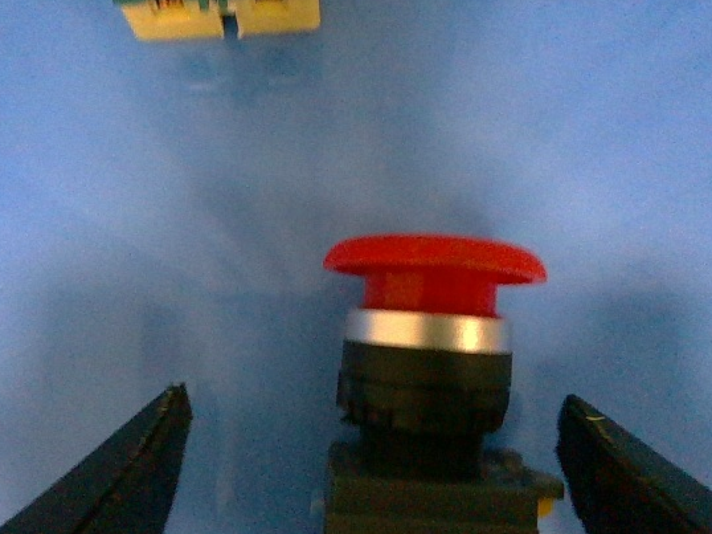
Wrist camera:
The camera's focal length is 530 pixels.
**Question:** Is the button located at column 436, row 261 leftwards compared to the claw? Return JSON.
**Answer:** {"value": false}

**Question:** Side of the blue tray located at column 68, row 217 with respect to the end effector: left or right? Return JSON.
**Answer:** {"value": "left"}

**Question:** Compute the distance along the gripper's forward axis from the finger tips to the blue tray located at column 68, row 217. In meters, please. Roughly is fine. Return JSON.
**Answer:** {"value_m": 0.03}

